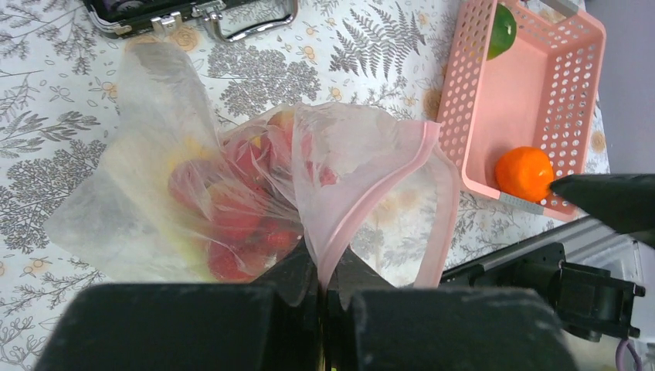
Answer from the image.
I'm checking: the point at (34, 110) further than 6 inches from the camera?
yes

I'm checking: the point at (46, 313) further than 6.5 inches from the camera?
yes

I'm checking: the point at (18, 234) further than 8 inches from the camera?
yes

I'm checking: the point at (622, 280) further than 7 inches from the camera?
yes

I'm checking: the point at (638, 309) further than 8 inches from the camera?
yes

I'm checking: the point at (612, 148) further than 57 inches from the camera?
no

